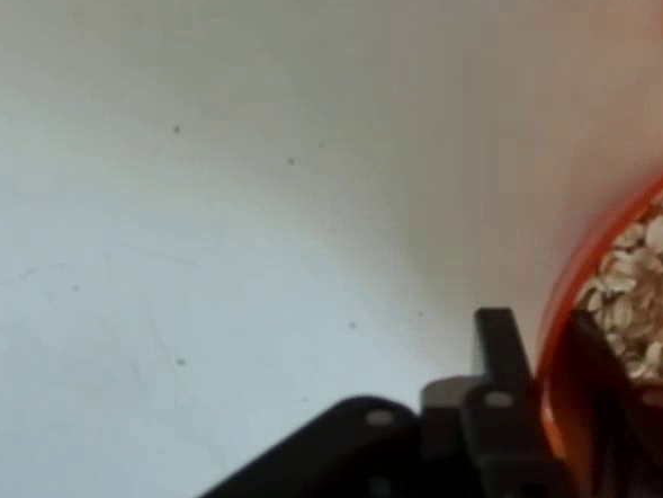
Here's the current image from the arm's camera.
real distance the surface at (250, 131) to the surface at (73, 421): 8.1cm
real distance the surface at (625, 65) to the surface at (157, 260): 11.2cm
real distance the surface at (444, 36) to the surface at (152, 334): 9.4cm
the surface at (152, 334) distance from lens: 19.3cm
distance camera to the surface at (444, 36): 17.7cm
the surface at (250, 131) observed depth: 18.3cm
